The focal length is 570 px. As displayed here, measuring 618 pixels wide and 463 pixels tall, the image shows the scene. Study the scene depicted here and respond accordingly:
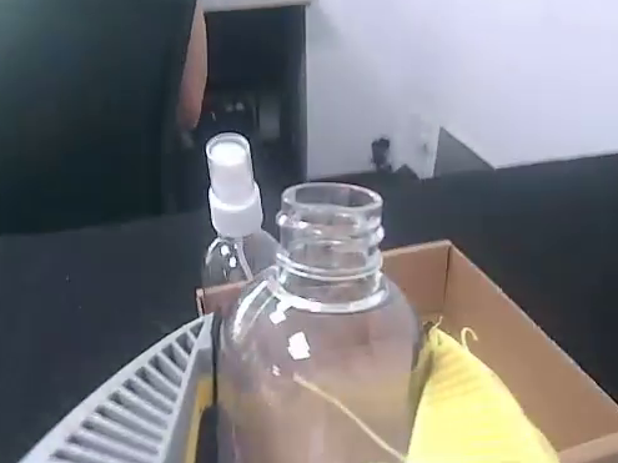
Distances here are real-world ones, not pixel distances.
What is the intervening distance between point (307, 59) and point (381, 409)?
1.55 meters

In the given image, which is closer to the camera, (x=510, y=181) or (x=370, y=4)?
(x=510, y=181)

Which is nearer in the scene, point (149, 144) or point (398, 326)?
point (398, 326)

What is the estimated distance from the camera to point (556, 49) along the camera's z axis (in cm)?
97.6

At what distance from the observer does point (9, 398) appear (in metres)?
0.31

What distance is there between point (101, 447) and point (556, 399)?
9.41 inches

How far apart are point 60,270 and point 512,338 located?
31.5 cm

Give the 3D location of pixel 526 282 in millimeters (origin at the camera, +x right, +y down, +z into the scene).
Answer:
(157, 37, 419)

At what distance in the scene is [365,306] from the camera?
0.335 ft

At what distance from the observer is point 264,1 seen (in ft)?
4.65

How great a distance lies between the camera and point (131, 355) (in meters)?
0.34

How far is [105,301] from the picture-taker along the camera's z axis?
0.39 meters

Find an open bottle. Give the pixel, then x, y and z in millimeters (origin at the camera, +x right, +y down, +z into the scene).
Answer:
(325, 310), at (3, 14, 102)

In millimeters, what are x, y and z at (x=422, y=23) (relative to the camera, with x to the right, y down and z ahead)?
(262, -481, 1322)

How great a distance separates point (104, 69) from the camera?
604 mm

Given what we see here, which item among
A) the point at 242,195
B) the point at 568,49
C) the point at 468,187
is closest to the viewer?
the point at 242,195

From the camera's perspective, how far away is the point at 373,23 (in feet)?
4.99

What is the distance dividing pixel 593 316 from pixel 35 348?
0.36 meters
